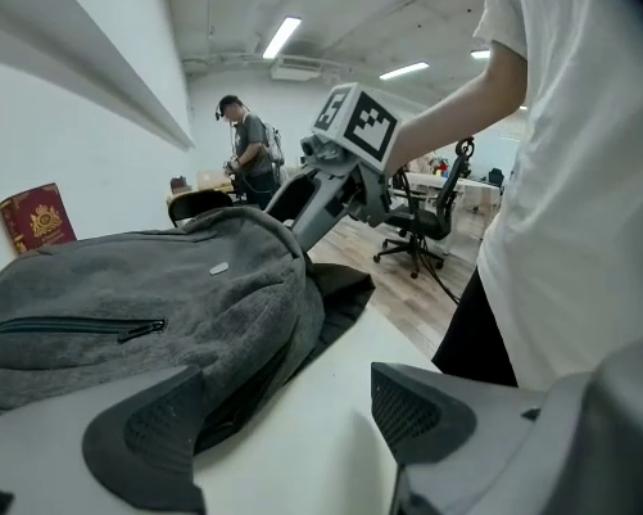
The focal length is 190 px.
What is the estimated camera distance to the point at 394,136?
182 millimetres

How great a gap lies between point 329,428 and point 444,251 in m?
2.484

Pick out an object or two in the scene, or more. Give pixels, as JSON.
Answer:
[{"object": "backpack", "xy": [127, 303]}]

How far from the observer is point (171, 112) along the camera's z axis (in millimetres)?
1252

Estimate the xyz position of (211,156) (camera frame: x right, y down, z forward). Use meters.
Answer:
(-2.253, -2.199, 3.470)

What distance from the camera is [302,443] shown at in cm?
8.6

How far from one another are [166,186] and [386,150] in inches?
80.96

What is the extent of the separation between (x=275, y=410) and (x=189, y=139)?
3778 mm

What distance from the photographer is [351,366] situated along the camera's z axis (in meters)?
0.137

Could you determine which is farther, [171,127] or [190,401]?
[171,127]

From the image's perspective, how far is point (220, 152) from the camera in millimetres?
3540

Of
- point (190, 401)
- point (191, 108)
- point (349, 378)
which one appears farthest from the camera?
point (191, 108)

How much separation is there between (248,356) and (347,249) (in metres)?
2.123

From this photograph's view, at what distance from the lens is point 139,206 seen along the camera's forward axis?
0.838 meters

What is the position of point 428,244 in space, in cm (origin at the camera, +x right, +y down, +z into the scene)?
(129.6, -16.6, 227.1)

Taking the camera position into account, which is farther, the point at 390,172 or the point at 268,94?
the point at 268,94

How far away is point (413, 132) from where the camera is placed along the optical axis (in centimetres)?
21.9

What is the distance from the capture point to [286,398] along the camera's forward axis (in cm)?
11.1
